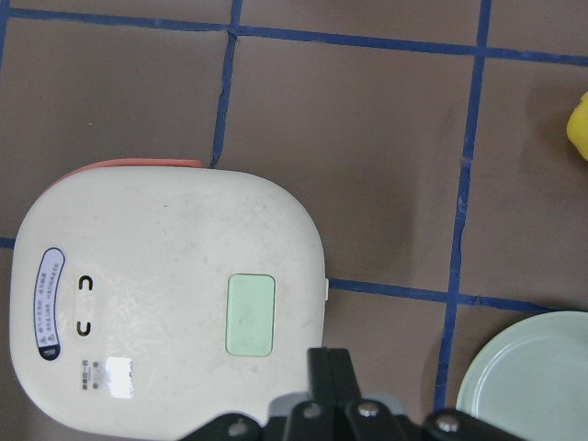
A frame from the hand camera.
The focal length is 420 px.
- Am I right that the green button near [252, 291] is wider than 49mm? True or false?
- false
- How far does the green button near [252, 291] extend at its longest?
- about 44mm
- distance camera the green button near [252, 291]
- about 233mm
